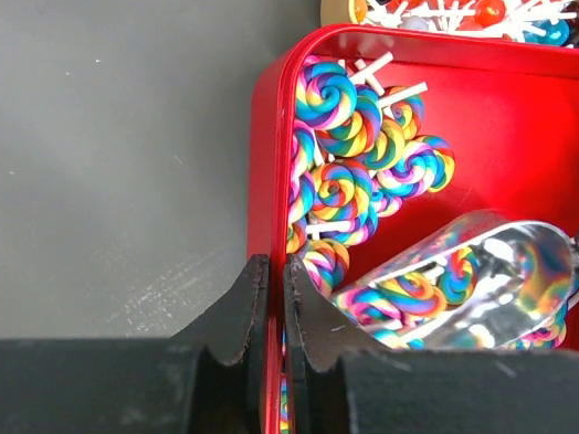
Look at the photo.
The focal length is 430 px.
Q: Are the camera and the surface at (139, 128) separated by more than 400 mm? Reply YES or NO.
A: NO.
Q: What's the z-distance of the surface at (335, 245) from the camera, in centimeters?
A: 18.7 cm.
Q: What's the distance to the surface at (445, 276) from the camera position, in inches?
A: 7.1 in.
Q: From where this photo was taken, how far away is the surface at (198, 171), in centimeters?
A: 21.4 cm.
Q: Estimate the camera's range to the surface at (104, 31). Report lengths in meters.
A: 0.197 m.
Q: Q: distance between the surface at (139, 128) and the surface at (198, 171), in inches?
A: 1.4 in.
